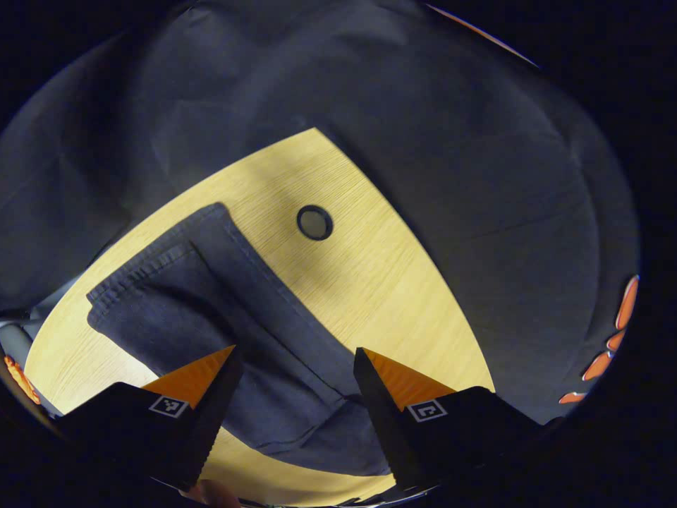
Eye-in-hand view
the wooden counter at pixel [386, 282] vs the jeans at pixel [245, 331] nearer camera - The jeans
camera depth of pixel [374, 241] - 38.4 centimetres
pixel [199, 405] vs pixel [204, 268] closest - Pixel [199, 405]
camera-to-pixel [178, 358] distance - 18.8 centimetres
depth at pixel [249, 346] - 23.8 centimetres
